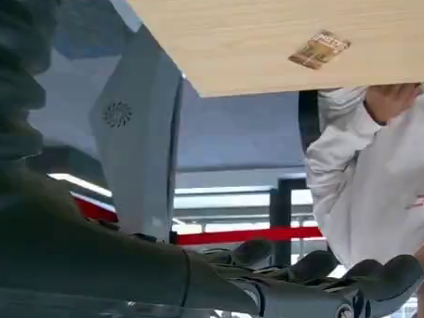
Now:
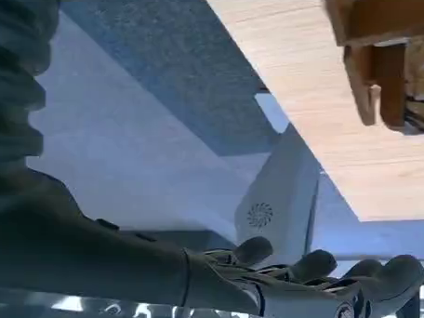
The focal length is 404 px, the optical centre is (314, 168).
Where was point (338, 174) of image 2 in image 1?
[174, 45]
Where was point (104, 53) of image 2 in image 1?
out of view
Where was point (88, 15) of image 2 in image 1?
out of view
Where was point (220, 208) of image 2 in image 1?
[77, 120]
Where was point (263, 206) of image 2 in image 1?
[120, 106]
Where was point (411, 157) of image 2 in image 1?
[231, 27]
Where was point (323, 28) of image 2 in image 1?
out of view
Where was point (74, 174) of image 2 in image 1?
out of view
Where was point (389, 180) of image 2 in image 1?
[217, 52]
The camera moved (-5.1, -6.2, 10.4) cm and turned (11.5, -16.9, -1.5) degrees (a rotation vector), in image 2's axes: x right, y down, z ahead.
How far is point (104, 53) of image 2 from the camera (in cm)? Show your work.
Same point in image 1: out of view, so can't triangulate
Estimated depth ≈ 147.6 cm
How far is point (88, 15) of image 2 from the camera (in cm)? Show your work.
Same point in image 1: out of view, so can't triangulate
Estimated depth ≈ 131.6 cm
